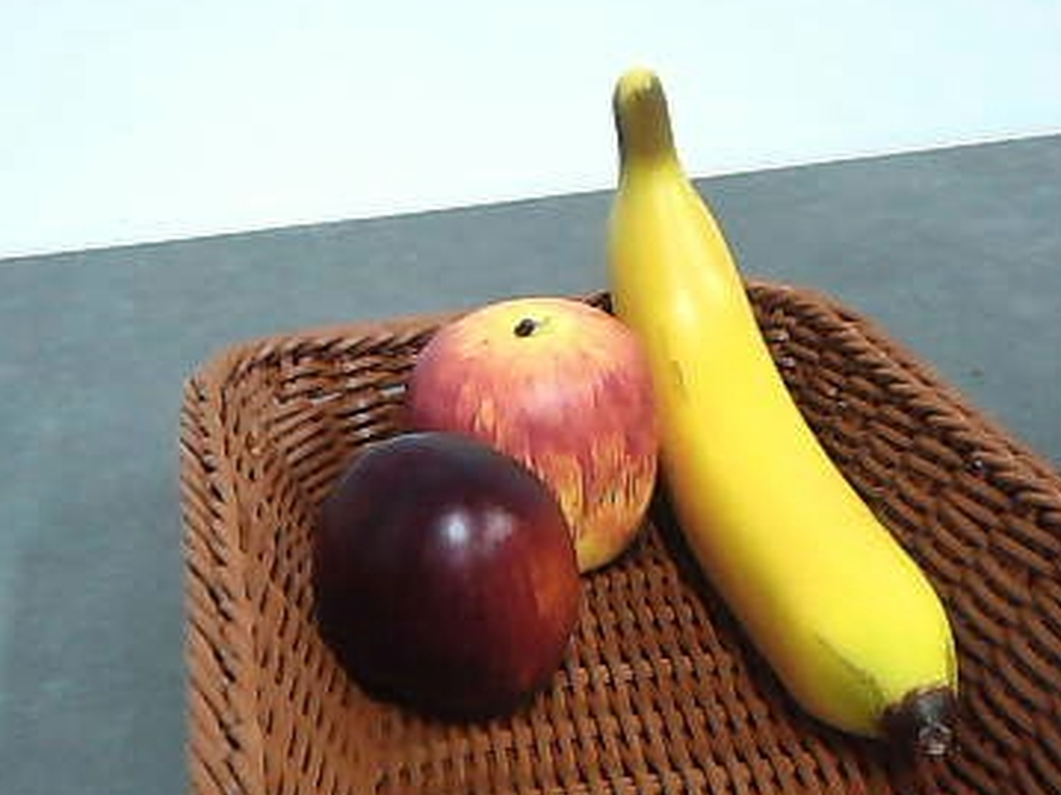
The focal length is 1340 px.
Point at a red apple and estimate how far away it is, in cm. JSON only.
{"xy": [542, 376], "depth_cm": 34.1}
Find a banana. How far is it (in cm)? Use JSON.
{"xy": [837, 610], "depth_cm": 29.3}
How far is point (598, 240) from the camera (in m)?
0.643
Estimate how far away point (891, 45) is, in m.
0.699
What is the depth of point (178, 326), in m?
0.590
